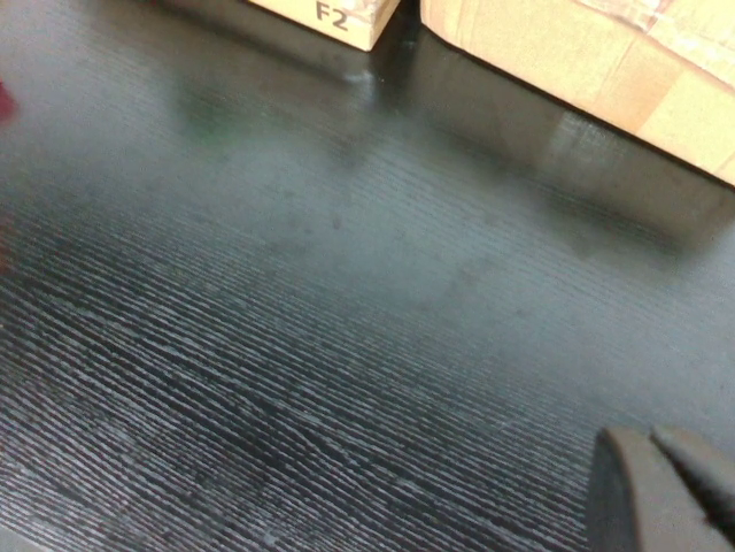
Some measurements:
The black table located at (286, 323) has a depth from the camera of 17.9in.
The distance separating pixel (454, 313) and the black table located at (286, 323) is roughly 4.4in.
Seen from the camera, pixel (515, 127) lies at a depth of 19.8in.
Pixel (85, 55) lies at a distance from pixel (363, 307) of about 10.9in.
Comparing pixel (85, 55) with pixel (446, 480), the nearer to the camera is pixel (446, 480).
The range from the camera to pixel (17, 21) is 20.3in.
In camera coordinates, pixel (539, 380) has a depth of 17.6in.
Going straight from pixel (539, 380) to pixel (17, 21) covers 17.8in.
